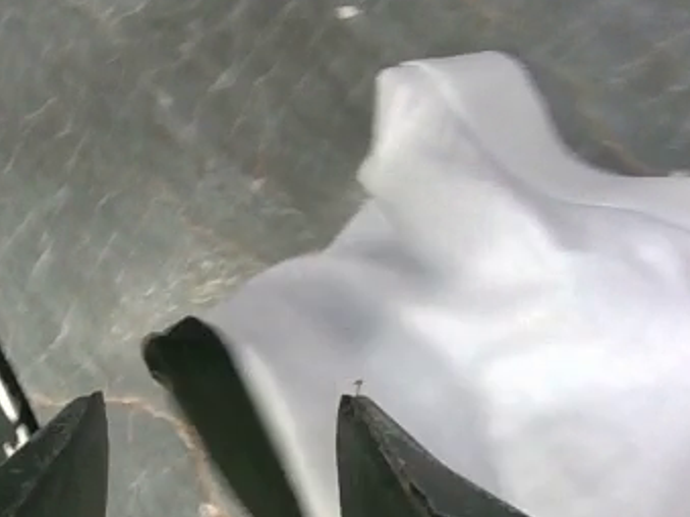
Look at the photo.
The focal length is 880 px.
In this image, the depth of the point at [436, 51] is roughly 266 mm.
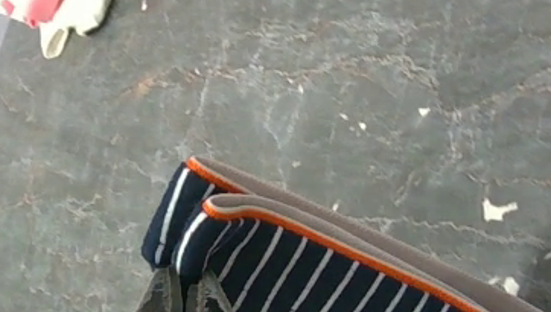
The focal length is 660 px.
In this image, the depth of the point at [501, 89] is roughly 224 mm.
